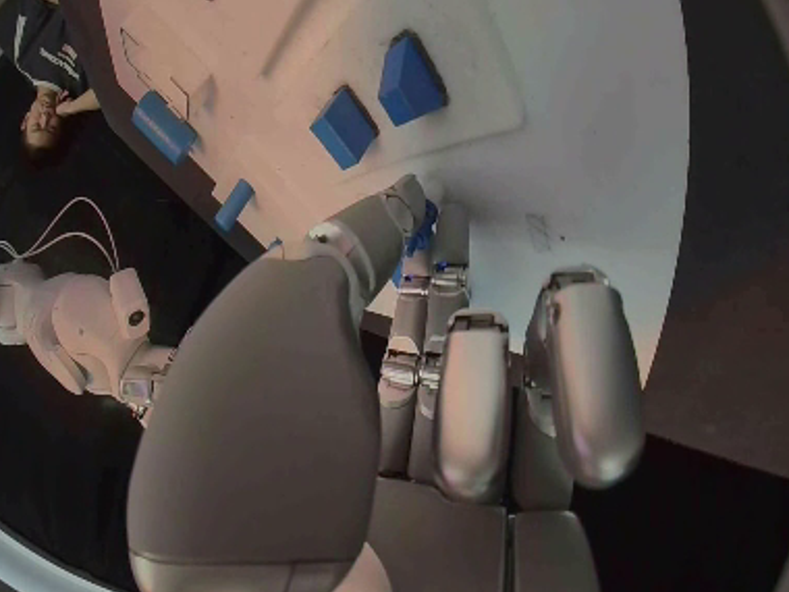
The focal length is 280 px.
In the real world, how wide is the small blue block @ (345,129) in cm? 2.0 cm
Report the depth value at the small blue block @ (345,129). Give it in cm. 10.1 cm
